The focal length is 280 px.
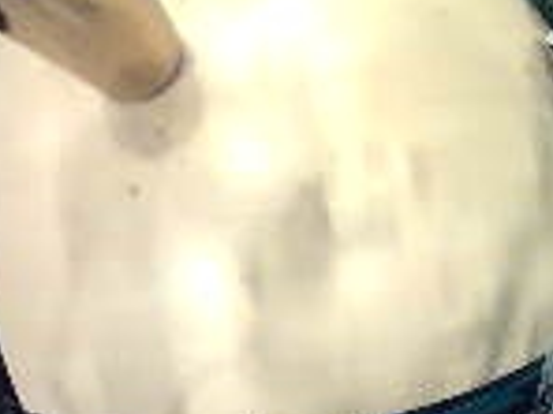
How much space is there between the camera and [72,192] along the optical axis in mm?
263

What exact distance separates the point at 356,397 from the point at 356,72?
334 millimetres

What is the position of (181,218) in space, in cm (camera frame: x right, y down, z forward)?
(-9.3, 1.1, 26.3)

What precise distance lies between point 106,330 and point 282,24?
1.279 feet

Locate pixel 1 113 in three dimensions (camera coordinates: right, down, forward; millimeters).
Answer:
(-376, -141, 264)

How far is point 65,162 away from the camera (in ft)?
0.864

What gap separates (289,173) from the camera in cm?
26.4

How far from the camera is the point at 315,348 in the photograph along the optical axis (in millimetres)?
261

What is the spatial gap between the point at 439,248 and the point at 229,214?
0.209m

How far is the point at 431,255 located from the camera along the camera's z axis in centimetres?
26.2

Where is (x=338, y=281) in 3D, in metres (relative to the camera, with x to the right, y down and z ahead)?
(0.060, 0.070, 0.262)

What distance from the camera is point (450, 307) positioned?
0.853ft

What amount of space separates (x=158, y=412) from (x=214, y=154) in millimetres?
305

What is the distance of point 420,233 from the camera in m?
0.262

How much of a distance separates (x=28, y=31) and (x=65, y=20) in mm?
26

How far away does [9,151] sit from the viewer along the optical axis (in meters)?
0.263

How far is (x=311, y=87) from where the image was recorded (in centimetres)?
26.5

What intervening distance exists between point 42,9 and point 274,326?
0.308 m
